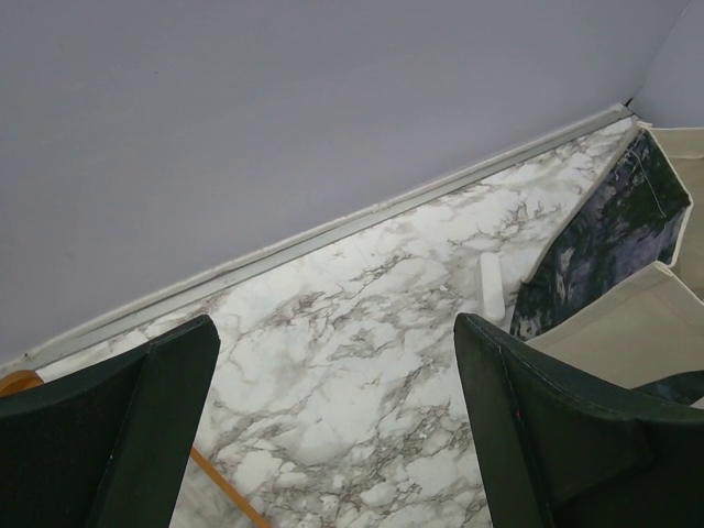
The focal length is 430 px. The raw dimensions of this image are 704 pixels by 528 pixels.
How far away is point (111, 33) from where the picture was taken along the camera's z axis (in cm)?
35.6

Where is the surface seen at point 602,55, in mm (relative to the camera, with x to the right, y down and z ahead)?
(394, -343, 683)

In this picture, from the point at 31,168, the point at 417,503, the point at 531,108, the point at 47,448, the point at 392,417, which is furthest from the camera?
the point at 531,108

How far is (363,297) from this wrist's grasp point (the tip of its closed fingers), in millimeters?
467

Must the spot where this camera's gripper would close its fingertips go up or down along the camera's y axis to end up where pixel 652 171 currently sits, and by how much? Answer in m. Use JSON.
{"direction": "up", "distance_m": 0.097}

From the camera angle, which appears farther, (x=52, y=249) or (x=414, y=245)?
(x=414, y=245)

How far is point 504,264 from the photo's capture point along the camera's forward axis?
636mm

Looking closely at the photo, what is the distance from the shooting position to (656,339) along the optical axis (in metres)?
0.337

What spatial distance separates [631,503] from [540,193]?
713 mm

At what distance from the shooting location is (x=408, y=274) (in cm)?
63.2

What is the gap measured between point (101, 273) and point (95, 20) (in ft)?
1.046

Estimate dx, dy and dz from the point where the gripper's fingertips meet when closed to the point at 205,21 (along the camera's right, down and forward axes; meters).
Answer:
(-0.128, -0.240, 0.232)

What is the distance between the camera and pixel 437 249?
25.75 inches

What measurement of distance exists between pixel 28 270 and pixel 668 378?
677 millimetres

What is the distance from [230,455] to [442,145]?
1.740 feet

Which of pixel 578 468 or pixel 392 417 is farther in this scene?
pixel 392 417

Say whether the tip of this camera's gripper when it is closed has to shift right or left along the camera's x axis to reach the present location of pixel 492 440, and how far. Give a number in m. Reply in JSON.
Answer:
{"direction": "right", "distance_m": 0.043}

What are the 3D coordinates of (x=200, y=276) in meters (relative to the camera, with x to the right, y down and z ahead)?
(-0.231, 0.010, 0.639)

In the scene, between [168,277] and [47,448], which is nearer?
[47,448]

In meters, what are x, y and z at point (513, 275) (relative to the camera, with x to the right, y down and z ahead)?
(0.228, 0.008, 0.625)

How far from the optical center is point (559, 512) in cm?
7.7

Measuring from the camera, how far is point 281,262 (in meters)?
0.651

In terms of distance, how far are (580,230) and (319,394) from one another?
0.360 m

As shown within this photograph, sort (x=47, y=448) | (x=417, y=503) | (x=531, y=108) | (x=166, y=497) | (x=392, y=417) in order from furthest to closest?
1. (x=531, y=108)
2. (x=392, y=417)
3. (x=417, y=503)
4. (x=166, y=497)
5. (x=47, y=448)

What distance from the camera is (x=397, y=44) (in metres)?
0.493

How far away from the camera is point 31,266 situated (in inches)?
19.60
